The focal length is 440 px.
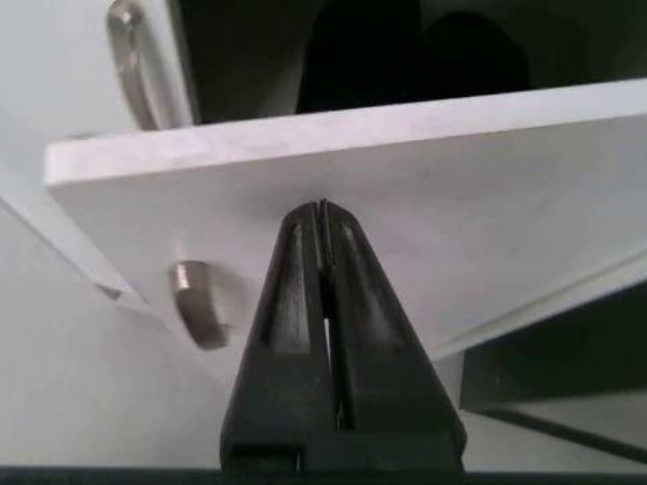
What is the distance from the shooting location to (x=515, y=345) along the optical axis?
76.5cm

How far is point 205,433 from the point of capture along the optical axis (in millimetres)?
784

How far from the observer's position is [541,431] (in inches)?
34.19

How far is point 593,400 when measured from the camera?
1.887 feet

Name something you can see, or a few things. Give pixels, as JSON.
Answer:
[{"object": "handle", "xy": [198, 303]}]

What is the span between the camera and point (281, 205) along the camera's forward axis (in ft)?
0.512

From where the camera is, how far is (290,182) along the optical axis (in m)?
0.143
